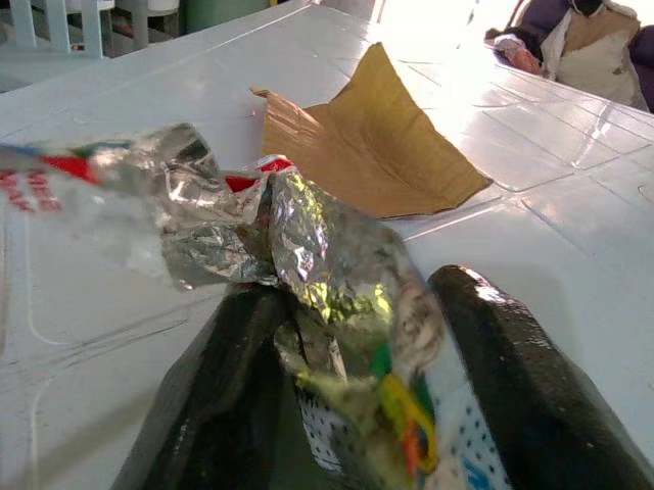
(1) What's the z-distance of the crinkled foil wrapper @ column 307, row 255 from the camera, in cm? No need to be exact.
Solution: Roughly 8 cm.
(2) Work out how far the surface at column 25, row 354 is from the camera's viewpoint. Use cm. No need to be exact.
Solution: Roughly 10 cm.
(3) Which lies at a shorter distance from the camera: the surface at column 442, row 190 or the surface at column 215, row 56?
Solution: The surface at column 442, row 190.
(4) Would the surface at column 231, row 44 be more than 20 cm from the camera in this shot?
Solution: Yes.
(5) Estimate how far from the lens the surface at column 283, row 23 is. Use cm. No need to be exact.
Solution: Roughly 46 cm.
